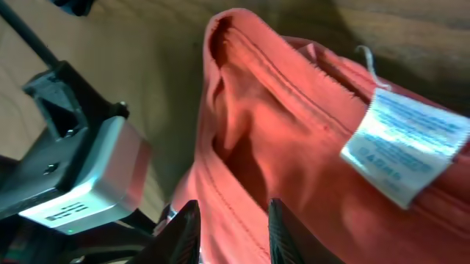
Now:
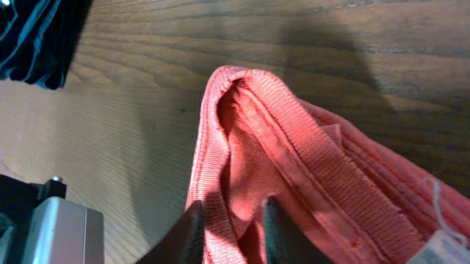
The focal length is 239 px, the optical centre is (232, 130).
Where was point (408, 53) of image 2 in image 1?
[380, 13]
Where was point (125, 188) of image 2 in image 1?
[134, 107]
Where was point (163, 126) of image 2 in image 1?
[176, 56]
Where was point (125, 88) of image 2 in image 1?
[147, 21]
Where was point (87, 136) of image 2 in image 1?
[105, 61]
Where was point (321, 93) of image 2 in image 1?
[310, 38]
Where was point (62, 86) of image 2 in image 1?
[87, 14]
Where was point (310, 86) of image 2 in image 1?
[303, 32]
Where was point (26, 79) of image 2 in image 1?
[55, 0]
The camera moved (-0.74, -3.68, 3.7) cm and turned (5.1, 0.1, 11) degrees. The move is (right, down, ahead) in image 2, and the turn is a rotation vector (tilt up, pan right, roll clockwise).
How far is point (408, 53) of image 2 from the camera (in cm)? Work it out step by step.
Same point in image 1: (380, 13)
Lens distortion: small
Corrected for the turn = (380, 13) rotated by (-5.1, -0.1, -11) degrees = (351, 14)
Parallax in x = 351 − 408 = -57 px
Pixels from centre = 351 − 232 = 119 px
Depth = (focal length × move right − pixels from centre × move ahead) / parallax = (239 × (-0.74) − 119 × 3.7) / (-57) = (-176.86 − 440.3) / (-57) = -617.16 / (-57) = 10.8 cm
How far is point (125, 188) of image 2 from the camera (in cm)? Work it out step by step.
Same point in image 1: (134, 107)
Lens distortion: small
Corrected for the turn = (134, 107) rotated by (-5.1, -0.1, -11) degrees = (133, 147)
Parallax in y = 147 − 188 = -41 px
Pixels from centre = 147 − 130 = 17 px
Depth = (focal length × move down − pixels from centre × move ahead) / parallax = (239 × (-3.68) − 17 × 3.7) / (-41) = (-879.52 − 62.9) / (-41) = -942.42 / (-41) = 23.0 cm
